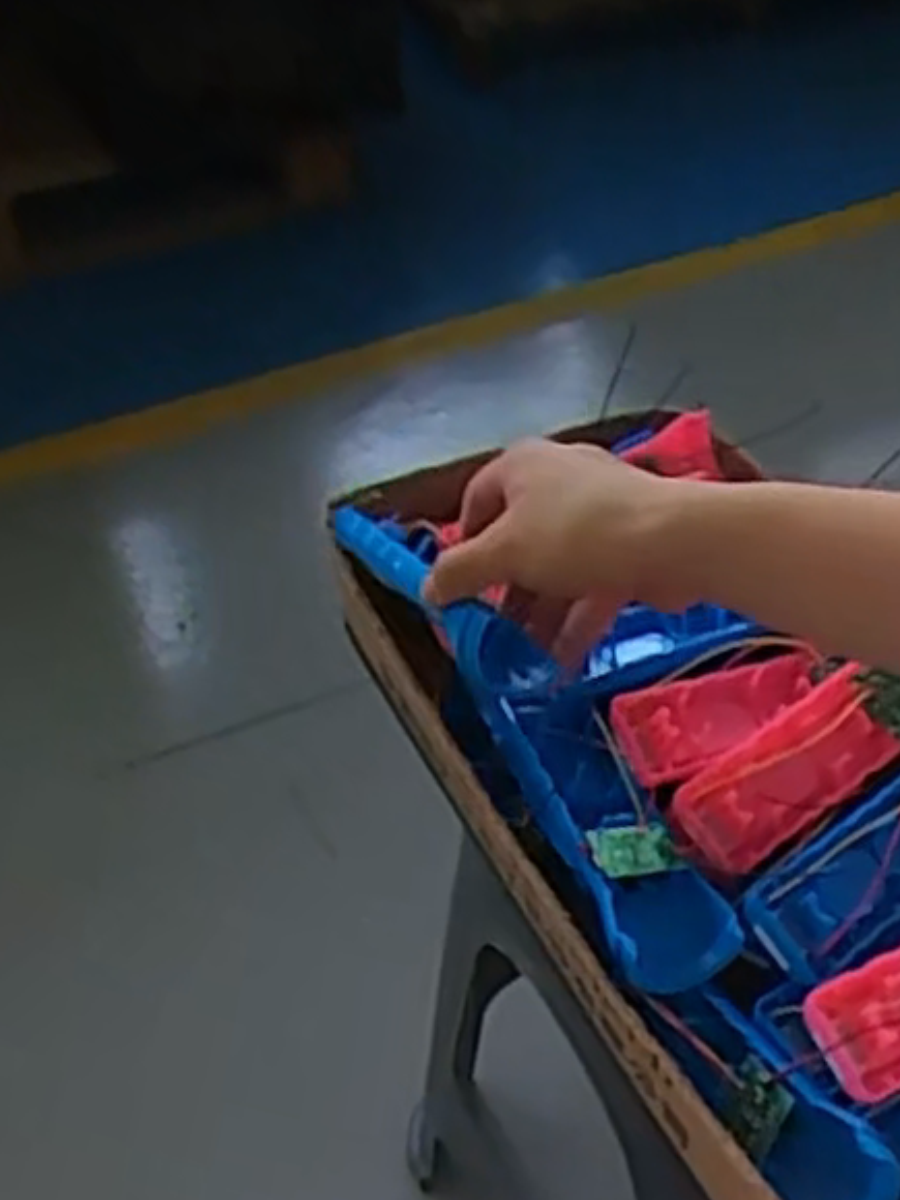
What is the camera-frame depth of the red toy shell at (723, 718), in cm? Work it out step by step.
Edges: (612, 738), (822, 674)
True span across the line of sight: about 9.9 cm
Apparent span = sqrt((822 - 612)^2 + (738 - 674)^2) = 220 px
Focal length: about 1440 px
Depth = focal length * true span / apparent span = 1440 * 9.9 / 220 = 64.8 cm
